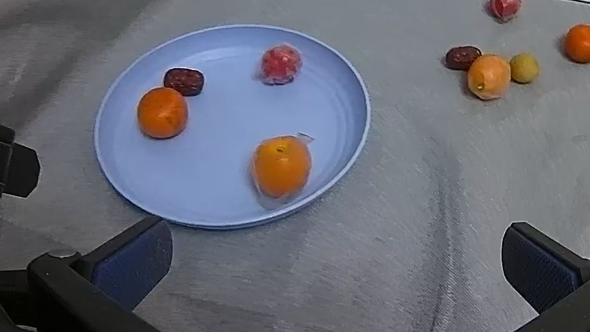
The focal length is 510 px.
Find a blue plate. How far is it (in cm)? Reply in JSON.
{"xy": [205, 192], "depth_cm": 32.8}
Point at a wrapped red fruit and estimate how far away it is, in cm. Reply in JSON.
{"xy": [281, 64], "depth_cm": 39.2}
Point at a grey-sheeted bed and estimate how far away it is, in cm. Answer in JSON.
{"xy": [580, 192], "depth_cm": 32.7}
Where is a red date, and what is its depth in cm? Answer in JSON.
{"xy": [183, 81], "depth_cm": 38.7}
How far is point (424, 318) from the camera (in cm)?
26.8
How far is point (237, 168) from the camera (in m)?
0.34
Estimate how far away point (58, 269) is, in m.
0.08
